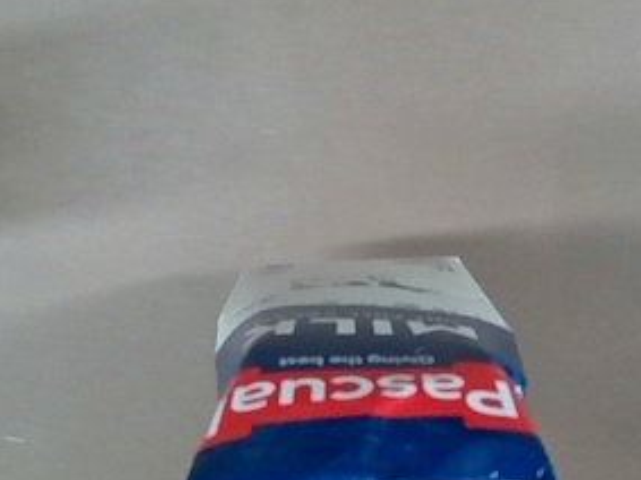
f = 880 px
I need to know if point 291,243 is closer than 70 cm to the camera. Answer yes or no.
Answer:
yes
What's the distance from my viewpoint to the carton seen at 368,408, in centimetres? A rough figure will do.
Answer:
Roughly 13 cm from the viewpoint.
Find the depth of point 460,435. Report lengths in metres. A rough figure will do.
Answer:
Looks like 0.13 m.
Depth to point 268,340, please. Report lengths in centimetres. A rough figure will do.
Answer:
Somewhere near 17 cm.
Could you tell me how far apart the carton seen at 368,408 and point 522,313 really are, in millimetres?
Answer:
Somewhere around 257 mm.
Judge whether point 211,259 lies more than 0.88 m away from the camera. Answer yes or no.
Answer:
no
